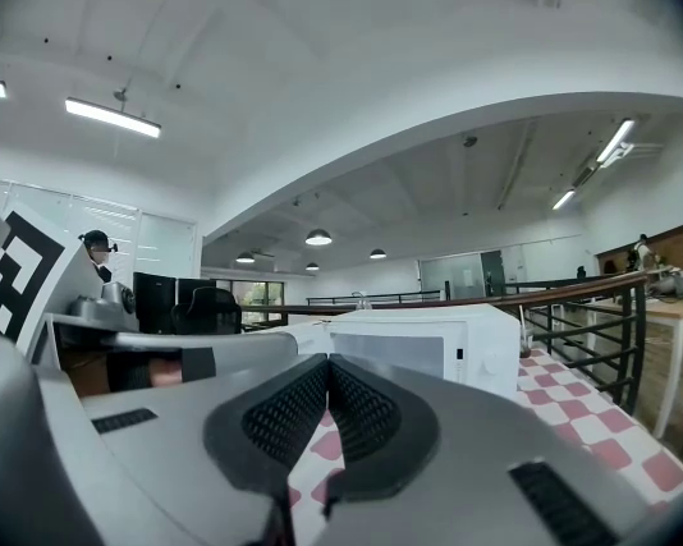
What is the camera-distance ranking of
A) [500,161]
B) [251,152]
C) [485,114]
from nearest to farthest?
[485,114], [251,152], [500,161]

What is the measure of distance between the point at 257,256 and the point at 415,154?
475.2 centimetres

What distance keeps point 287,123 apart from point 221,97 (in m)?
1.17

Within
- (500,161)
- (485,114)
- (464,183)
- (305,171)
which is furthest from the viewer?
(464,183)

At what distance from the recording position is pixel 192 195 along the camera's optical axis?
262.3cm

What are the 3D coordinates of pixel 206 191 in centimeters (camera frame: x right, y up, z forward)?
(-239.8, 144.7, 281.9)

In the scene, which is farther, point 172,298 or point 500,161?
point 500,161

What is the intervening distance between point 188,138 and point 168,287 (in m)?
2.92

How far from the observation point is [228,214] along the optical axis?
2426 millimetres

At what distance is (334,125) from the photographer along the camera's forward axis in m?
1.49

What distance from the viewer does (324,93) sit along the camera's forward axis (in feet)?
5.34

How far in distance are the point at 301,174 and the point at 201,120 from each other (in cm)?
229.5

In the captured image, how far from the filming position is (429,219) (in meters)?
4.99

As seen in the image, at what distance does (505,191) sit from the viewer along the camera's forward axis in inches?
136.45

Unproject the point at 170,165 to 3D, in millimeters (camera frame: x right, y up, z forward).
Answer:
(-2858, 1786, 2285)

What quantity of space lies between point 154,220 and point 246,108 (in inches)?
86.39

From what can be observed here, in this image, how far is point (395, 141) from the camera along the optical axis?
3.993 feet

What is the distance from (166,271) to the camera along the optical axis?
2315mm

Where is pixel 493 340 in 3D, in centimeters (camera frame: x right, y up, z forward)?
(26.6, -12.1, 28.4)

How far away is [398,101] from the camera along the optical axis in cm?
116.2

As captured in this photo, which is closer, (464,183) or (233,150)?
(233,150)

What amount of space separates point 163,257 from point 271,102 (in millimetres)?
2806

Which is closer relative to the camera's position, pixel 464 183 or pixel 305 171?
pixel 305 171
